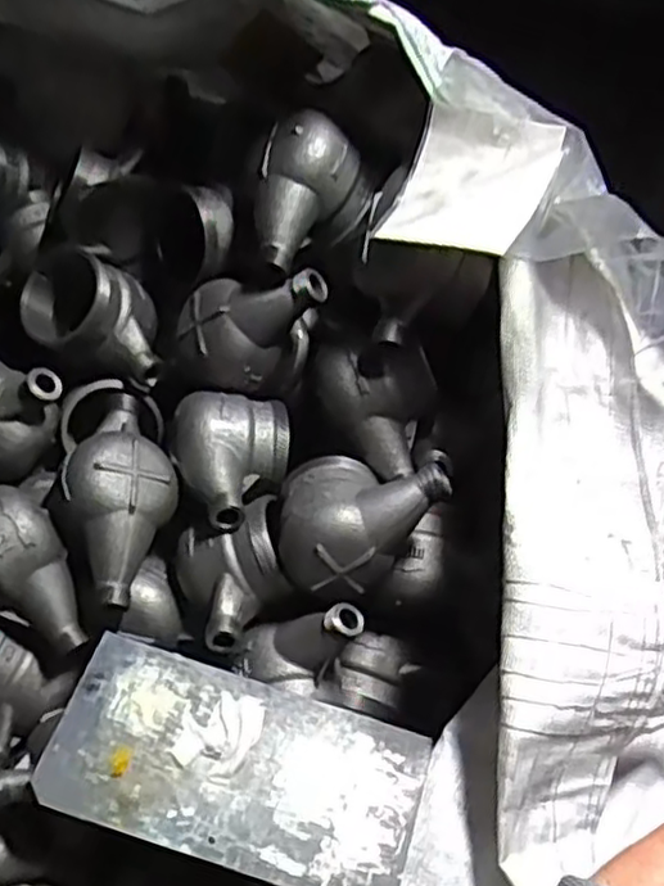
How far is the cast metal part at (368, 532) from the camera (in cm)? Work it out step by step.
Edge pixels: (279, 493), (450, 493)
Real size ≈ 12.1 cm
Apparent size = 450 - 279 = 171 px
Focal length ≈ 840 px
Depth = focal length · real size / apparent size = 840 · 12.1 / 171 = 59.4 cm
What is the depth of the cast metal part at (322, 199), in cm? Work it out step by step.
Edge pixels: (290, 116), (288, 271)
Real size ≈ 11.3 cm
Apparent size = √((290 - 288)² + (271 - 116)²) = 155 px
Depth = focal length · real size / apparent size = 840 · 11.3 / 155 = 61.2 cm
